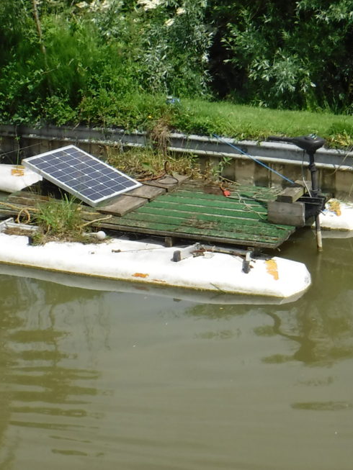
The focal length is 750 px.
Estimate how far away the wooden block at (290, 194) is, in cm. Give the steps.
Edges: (275, 198), (305, 191)
Physical size: about 28.7 cm
Size in the image = sqrt((305 - 275)^2 + (198 - 191)^2) = 31 px
Depth = focal length * physical size / size in the image = 750 * 28.7 / 31 = 694.4 cm
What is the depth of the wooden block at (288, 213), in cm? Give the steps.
Edges: (267, 213), (305, 213)
Physical size: about 36.0 cm
Size in the image = 305 - 267 = 38 px
Depth = focal length * physical size / size in the image = 750 * 36.0 / 38 = 710.5 cm
